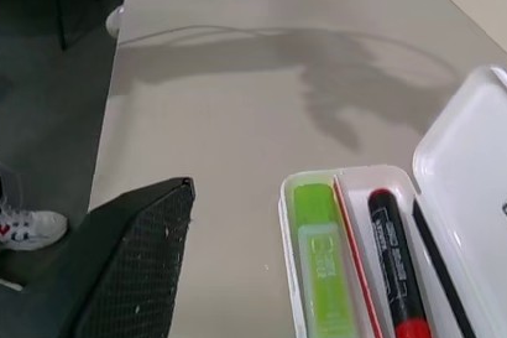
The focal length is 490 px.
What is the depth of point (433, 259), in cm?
30.5
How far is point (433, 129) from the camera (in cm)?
31.9
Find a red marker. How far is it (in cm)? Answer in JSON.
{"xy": [414, 337], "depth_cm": 25.6}
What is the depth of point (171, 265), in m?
0.088
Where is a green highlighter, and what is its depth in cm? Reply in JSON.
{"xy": [329, 303], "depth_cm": 27.7}
